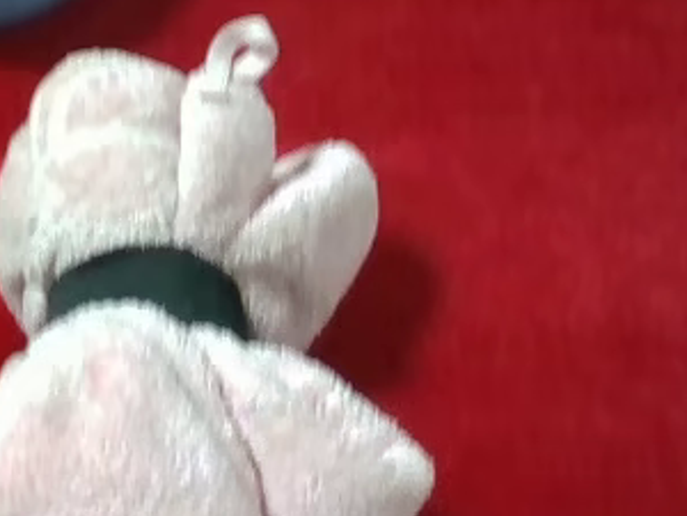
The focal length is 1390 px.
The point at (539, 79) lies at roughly 519 millimetres from the camera.
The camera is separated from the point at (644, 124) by 509 millimetres.
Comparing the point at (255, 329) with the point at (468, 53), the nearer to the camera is the point at (255, 329).
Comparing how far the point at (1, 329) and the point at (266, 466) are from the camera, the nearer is the point at (266, 466).
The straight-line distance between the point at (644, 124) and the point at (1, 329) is 238 millimetres.
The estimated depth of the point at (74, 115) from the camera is 389 millimetres.
